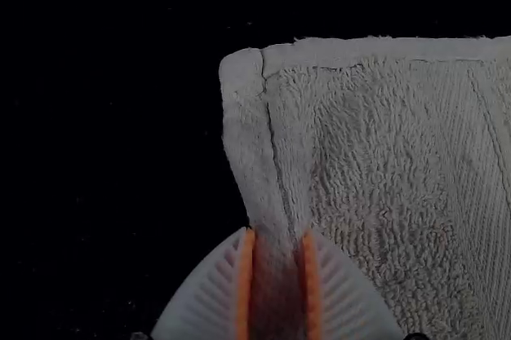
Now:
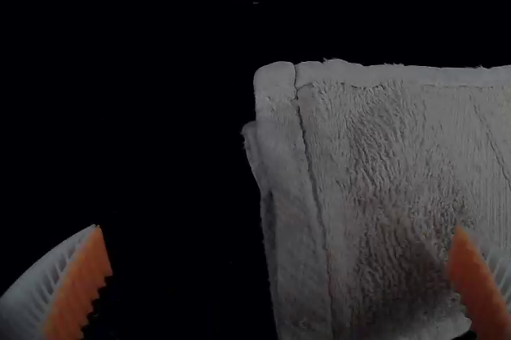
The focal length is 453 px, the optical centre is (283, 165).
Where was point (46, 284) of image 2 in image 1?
on the gripper
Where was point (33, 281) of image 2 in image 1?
on the gripper
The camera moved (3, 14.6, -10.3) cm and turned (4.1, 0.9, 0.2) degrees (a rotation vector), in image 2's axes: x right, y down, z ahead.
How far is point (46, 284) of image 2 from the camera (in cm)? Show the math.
Same point in image 1: it moves with the camera, so can't triangulate
Estimated depth ~ 9.2 cm
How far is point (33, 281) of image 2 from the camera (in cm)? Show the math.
Same point in image 1: it moves with the camera, so can't triangulate
Estimated depth ~ 9.1 cm
